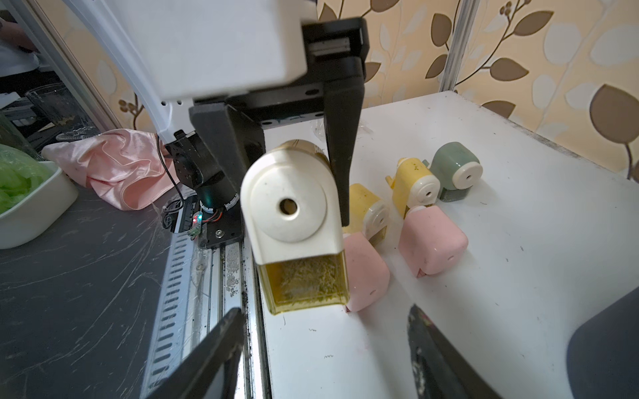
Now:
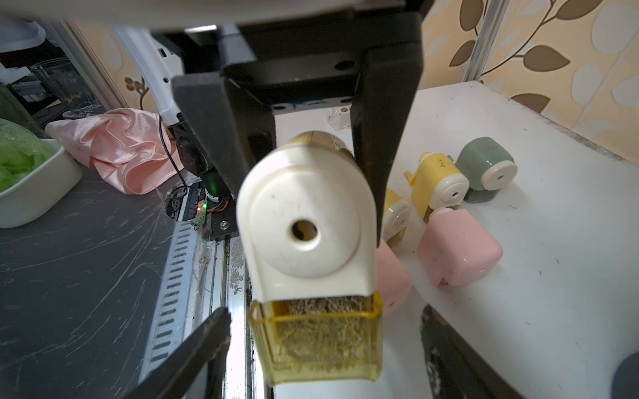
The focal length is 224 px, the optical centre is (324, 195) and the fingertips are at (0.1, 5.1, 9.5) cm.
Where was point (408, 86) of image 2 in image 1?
[354, 106]
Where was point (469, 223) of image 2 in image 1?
[439, 218]
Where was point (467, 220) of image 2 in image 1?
[437, 215]
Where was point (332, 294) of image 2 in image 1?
[312, 254]
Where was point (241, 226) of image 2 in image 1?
[244, 206]
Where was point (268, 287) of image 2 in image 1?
[265, 252]
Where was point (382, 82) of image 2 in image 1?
[336, 104]
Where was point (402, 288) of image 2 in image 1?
[381, 276]
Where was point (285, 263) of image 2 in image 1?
[276, 231]
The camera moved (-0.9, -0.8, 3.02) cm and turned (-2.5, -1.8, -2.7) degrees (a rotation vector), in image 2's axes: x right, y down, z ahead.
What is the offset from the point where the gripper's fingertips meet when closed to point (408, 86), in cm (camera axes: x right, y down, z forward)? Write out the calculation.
Match in image 1: (354, 106)
Lens distortion: small
With the camera's turn undone = (354, 106) rotated by (2.5, 1.8, 2.7) degrees = (366, 96)
Disparity in x = 366 - 408 = -42 px
Pixels from centre = 366 - 324 = 42 px
Depth = (focal length · move right - pixels from centre · move ahead) / disparity = (224 · (-0.9) - 42 · 3.02) / (-42) = (-201.6 - 126.84) / (-42) = -328.44 / (-42) = 7.8 cm
Right of the camera ≈ 2.9 cm
Down from the camera ≈ -3.6 cm
Offset = (right, down, depth) - fingertips = (2.9, -3.6, 7.8) - (0.1, 5.1, 9.5) = (2.8, -8.7, -1.7) cm
If I closed now, would that point be between the fingertips? no
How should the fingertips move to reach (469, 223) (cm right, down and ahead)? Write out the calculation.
Match in image 1: (439, 218)
Lens distortion: small
With the camera's turn undone = (439, 218) rotated by (2.5, 1.8, 2.7) degrees = (447, 214)
Disparity in x = 447 - 469 = -22 px
Pixels from centre = 447 - 324 = 123 px
Depth = (focal length · move right - pixels from centre · move ahead) / disparity = (224 · (-0.9) - 123 · 3.02) / (-22) = (-201.6 - 371.46) / (-22) = -573.06 / (-22) = 26.0 cm
Right of the camera ≈ 16.7 cm
Down from the camera ≈ 3.1 cm
Offset = (right, down, depth) - fingertips = (16.7, 3.1, 26.0) - (0.1, 5.1, 9.5) = (16.6, -2.0, 16.5) cm
If I closed now, would that point be between the fingertips? no
